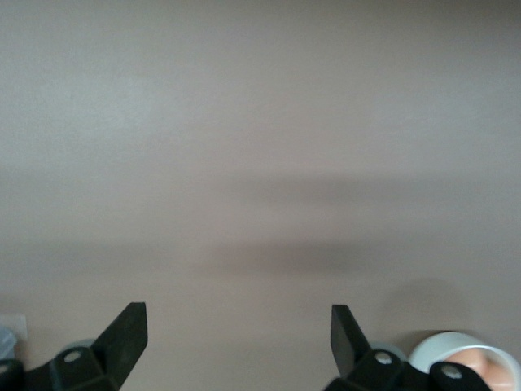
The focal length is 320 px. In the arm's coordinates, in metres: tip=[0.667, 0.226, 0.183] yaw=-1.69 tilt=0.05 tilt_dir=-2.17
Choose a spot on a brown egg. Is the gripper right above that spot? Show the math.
Brown egg: at (473, 358)
Spot straight below the gripper: (243, 226)
Gap right in the image ≈ 0.249 m
Gap up in the image ≈ -0.143 m
Image right, in the arm's axes = (cos(yaw), sin(yaw)) = (cos(-1.69), sin(-1.69)) = (-0.119, -0.993)
Image up, in the arm's axes = (-sin(yaw), cos(yaw)) = (0.993, -0.119)
Move = gap right * image right + gap up * image up = 0.249 * (-0.119, -0.993) + (-0.143) * (0.993, -0.119) = (-0.172, -0.230) m
New position = tip + move = (0.667, 0.226) + (-0.172, -0.230) = (0.495, -0.004) m
Distance to move = sqrt((-0.172)^2 + (-0.230)^2) = 0.287 m
Lined up (within 0.02 m)? 0.287 >= 0.02, so no
